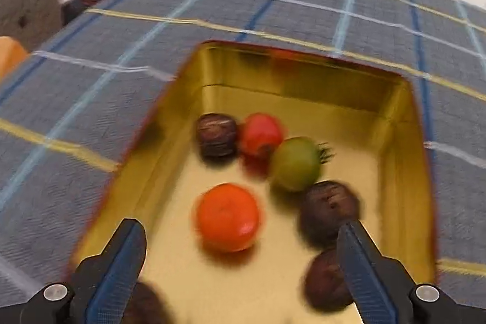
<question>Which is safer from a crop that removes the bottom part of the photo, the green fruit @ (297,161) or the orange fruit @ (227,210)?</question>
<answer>The green fruit</answer>
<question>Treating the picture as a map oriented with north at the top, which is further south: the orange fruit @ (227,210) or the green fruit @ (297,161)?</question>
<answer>The orange fruit</answer>
